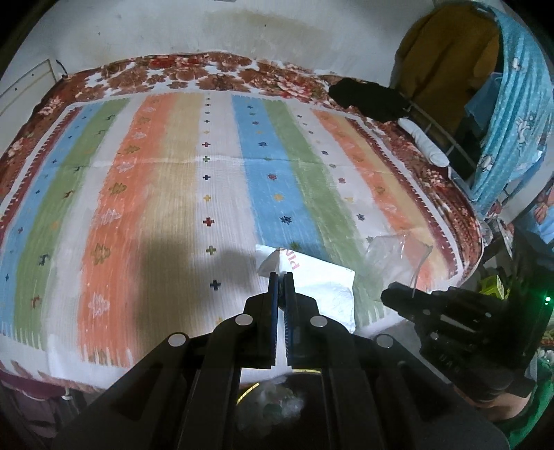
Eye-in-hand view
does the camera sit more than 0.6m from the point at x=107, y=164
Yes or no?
No.
